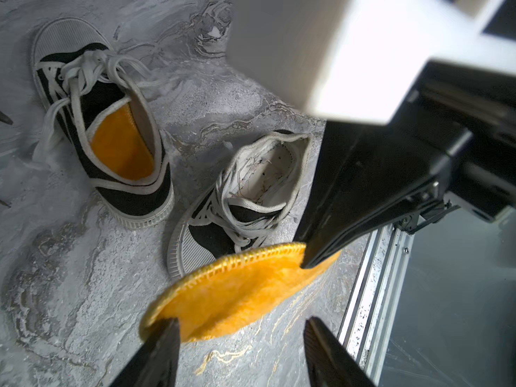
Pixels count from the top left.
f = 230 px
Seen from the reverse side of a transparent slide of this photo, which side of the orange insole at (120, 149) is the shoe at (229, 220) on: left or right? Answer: left
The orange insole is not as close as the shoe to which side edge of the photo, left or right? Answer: right
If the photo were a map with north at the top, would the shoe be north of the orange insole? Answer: no
